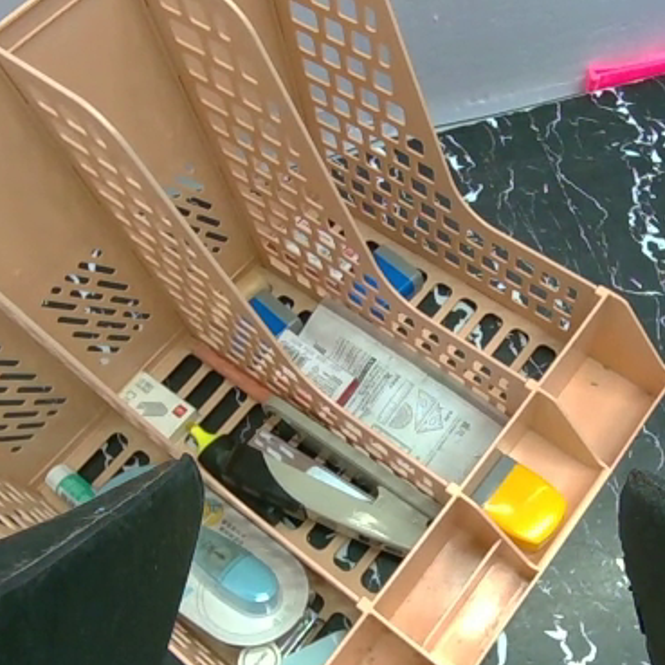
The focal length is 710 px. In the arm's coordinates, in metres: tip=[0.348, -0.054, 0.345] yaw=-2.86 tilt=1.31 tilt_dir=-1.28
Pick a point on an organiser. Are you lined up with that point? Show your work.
Organiser: at (184, 134)
Where the gripper would land if it went straight down: (429, 629)
Error right in the picture ~ -0.145 m
Error up in the picture ~ 0.274 m
Picture right, in the arm's axes = (cos(yaw), sin(yaw)) = (cos(-2.86), sin(-2.86)) = (-0.961, -0.278)
Picture up, in the arm's axes = (-sin(yaw), cos(yaw)) = (0.278, -0.961)
Move = error right * picture right + error up * picture up = -0.145 * (-0.961, -0.278) + 0.274 * (0.278, -0.961) = (0.216, -0.223) m
Target = tip + move = (0.348, -0.054) + (0.216, -0.223) = (0.564, -0.277) m
Distance to move = sqrt(0.216**2 + (-0.223)**2) = 0.310 m
Lined up (within 0.02 m)? 0.310 >= 0.02, so no
